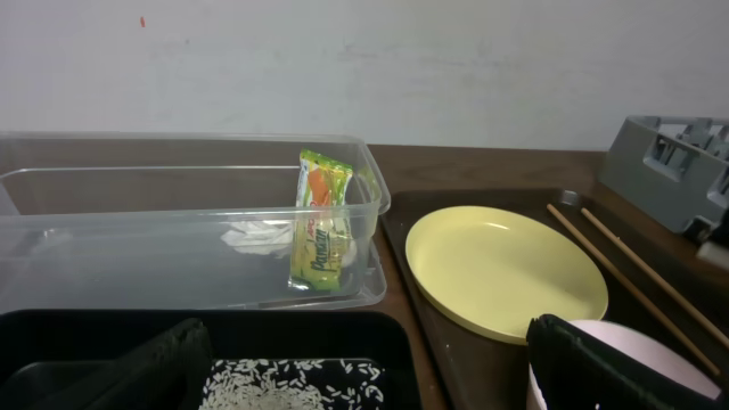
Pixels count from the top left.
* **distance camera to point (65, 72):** 50.5 cm
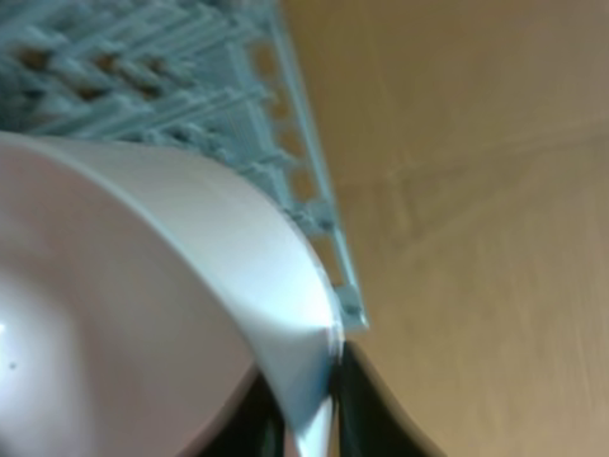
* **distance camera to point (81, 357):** 15.0 cm
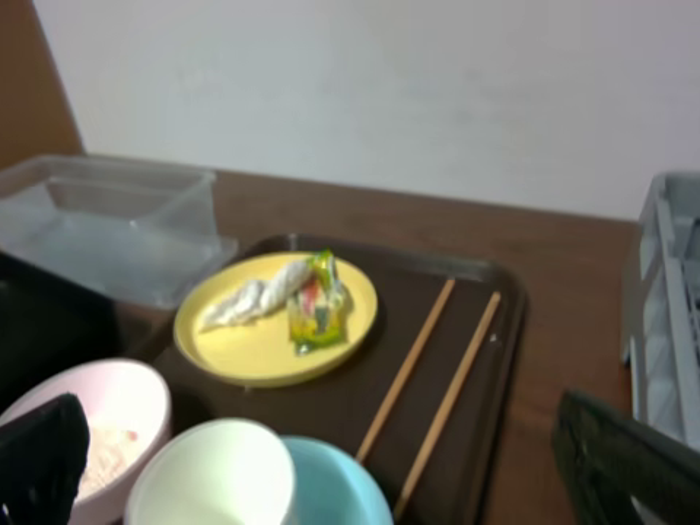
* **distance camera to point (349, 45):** 61.9 cm
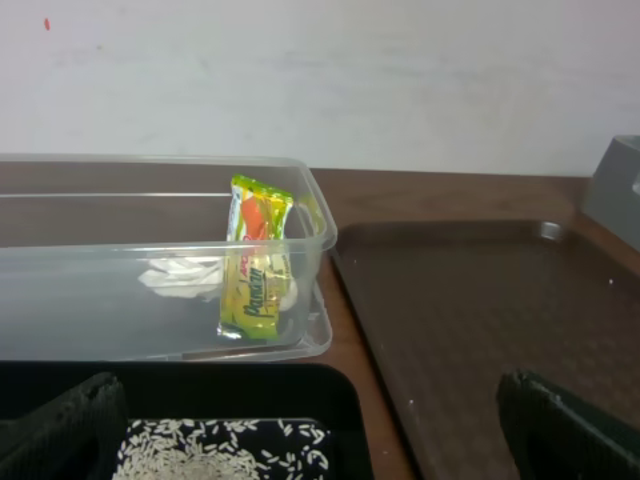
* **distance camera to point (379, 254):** 44.0 cm
